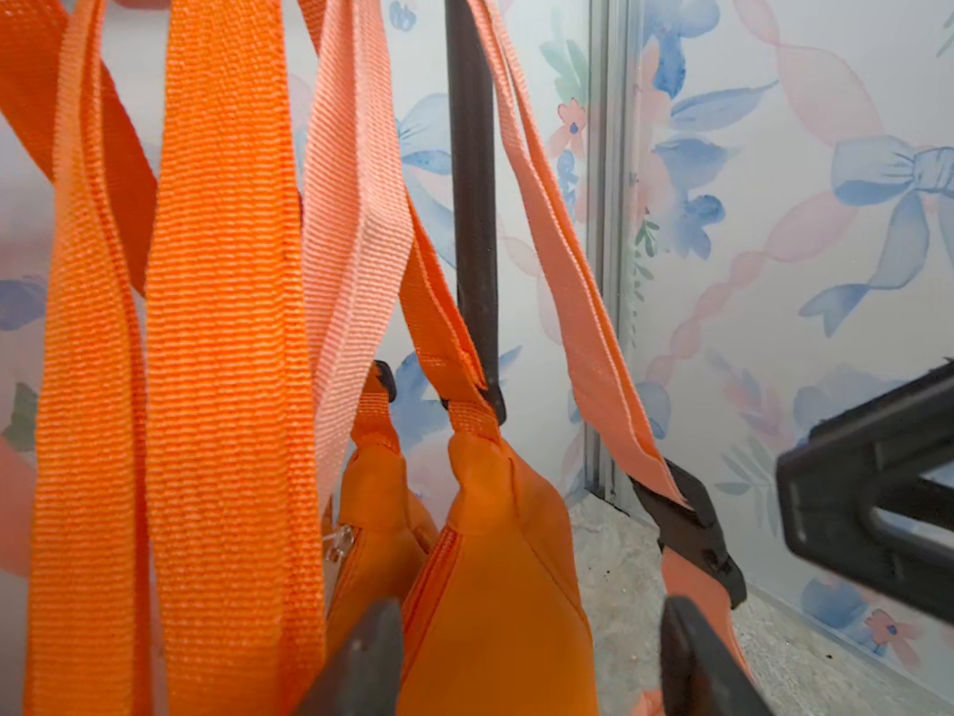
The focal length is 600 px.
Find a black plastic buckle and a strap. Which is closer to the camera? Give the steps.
Black plastic buckle: at (691, 530), depth ~ 23.6 cm
Strap: at (231, 459), depth ~ 11.2 cm
Comparison: 11.2 < 23.6
Closer: strap
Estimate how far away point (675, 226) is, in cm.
60.6
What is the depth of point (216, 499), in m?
0.11
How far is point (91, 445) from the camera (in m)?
0.12
